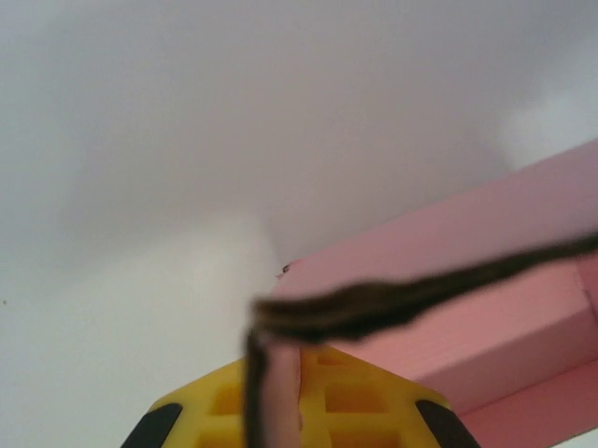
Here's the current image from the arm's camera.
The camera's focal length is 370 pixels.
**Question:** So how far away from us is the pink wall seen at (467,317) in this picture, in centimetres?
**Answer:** 19.6 cm

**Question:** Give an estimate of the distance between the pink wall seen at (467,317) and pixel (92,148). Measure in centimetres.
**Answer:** 22.3 cm

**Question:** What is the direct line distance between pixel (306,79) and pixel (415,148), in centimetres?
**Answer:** 7.3 cm

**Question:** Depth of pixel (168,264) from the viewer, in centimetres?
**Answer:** 19.7 cm

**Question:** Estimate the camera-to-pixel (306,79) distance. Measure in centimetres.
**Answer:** 20.7 cm

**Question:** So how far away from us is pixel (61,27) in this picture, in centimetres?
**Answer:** 20.1 cm

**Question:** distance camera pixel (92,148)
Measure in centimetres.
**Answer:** 19.8 cm

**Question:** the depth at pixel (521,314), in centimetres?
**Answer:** 19.5 cm

